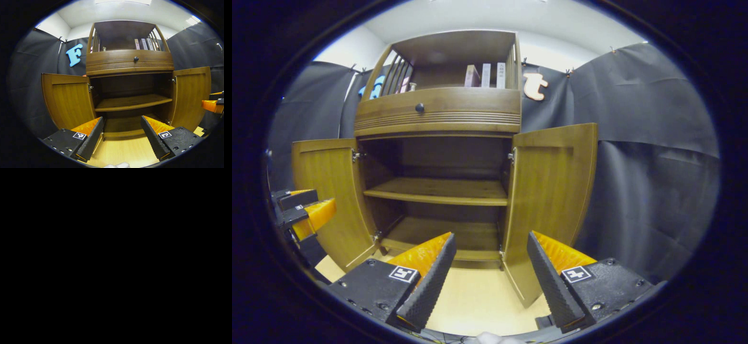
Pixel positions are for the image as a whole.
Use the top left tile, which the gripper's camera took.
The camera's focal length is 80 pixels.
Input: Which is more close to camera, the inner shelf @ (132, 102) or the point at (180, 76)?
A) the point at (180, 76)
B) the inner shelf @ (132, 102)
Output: A
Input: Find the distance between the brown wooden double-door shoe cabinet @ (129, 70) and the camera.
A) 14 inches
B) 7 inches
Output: A
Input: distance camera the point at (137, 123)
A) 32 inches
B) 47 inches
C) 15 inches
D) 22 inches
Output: D
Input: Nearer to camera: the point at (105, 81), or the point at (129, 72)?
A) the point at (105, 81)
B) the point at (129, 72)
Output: B
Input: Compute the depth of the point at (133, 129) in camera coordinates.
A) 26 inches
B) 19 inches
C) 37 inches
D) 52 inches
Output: B
